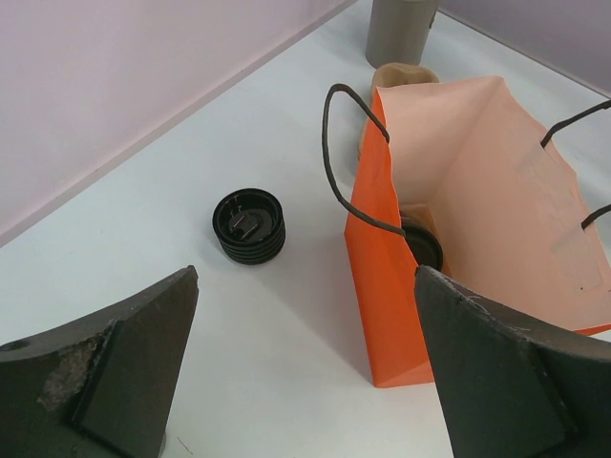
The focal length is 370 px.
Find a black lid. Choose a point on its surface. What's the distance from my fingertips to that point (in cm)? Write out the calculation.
Where the fingertips would meet: at (304, 276), depth ≈ 14.9 cm
Black lid: at (246, 218), depth ≈ 49.7 cm
Ahead = object depth − fingertip depth = 49.7 − 14.9 = 34.8 cm
Right of the fingertips ≈ -8.1 cm
Down from the fingertips ≈ -3.5 cm
Straight-line distance = √(ahead² + right² + down²) = √(34.8² + (-8.1)² + (-3.5)²) = 35.9 cm
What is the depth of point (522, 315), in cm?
9.4
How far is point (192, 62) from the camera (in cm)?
61.4
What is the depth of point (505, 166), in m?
0.334
